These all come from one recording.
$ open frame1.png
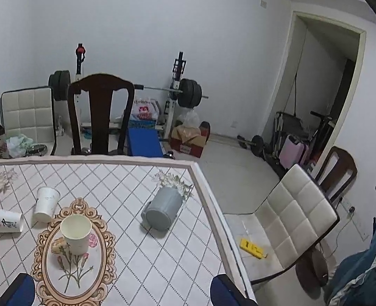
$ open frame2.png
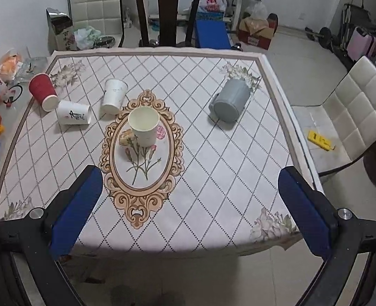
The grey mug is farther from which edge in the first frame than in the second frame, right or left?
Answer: right
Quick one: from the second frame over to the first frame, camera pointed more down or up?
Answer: up
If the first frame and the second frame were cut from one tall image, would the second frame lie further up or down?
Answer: down
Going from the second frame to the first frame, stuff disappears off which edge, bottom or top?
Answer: bottom
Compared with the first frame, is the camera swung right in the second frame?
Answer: no
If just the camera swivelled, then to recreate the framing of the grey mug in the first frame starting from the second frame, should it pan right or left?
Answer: right
